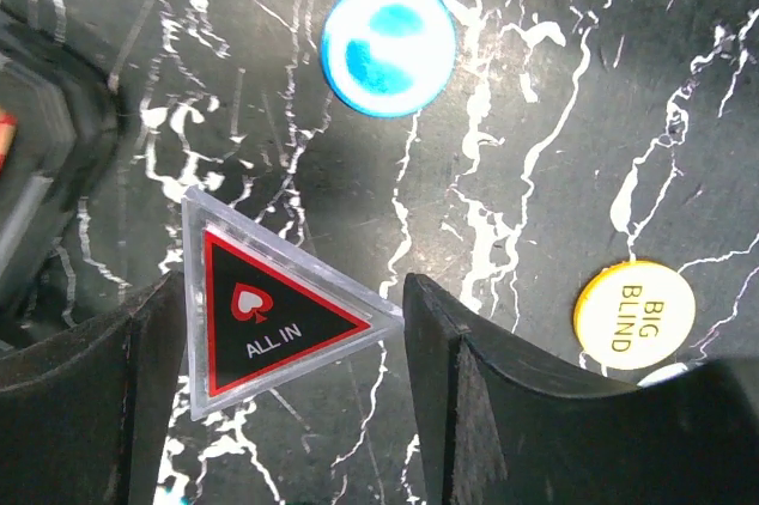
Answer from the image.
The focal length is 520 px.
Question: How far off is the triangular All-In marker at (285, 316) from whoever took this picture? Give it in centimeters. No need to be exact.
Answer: around 14 cm

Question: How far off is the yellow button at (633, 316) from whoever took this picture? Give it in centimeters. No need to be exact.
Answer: around 22 cm

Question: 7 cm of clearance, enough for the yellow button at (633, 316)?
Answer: yes

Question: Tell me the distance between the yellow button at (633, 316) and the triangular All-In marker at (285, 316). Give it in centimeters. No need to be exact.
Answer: around 17 cm

